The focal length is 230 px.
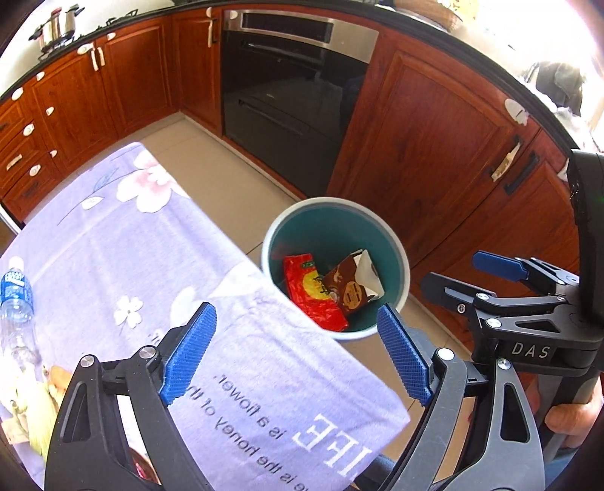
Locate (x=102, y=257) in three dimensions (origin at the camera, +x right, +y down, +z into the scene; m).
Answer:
(-0.247, 0.016, 0.222)

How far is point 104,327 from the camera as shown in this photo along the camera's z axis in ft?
0.596

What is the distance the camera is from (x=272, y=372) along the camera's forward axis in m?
0.196

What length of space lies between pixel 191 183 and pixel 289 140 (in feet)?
1.638

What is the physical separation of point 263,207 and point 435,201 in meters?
0.643

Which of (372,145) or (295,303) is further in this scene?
(372,145)

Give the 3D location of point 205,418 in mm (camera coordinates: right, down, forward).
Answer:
(-83, 161, 160)

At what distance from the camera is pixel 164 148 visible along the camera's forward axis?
1.039 metres

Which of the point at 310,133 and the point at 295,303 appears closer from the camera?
the point at 295,303

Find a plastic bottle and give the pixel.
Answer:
(15, 298)

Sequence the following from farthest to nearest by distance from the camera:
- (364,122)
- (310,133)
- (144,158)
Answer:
(310,133)
(364,122)
(144,158)

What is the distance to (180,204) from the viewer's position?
0.919 ft

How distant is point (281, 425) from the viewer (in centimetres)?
16.8

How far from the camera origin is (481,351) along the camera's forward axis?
66mm

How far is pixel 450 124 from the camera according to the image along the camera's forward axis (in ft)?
1.109

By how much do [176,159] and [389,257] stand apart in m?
1.085

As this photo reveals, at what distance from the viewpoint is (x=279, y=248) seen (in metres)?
0.409

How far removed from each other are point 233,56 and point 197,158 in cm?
55.4
